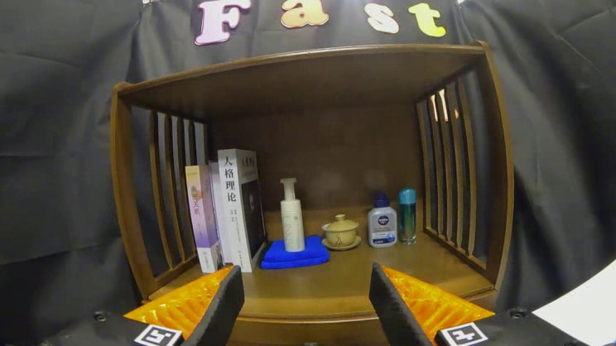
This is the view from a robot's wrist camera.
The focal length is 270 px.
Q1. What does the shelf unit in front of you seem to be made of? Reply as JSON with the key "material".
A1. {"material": "wood"}

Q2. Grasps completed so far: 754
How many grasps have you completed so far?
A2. 754 grasps

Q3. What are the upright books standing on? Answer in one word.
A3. Shelf

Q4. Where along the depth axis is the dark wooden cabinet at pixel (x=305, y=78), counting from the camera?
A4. about 38.8 centimetres

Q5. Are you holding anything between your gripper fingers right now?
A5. No, there is nothing between my gripper fingers.

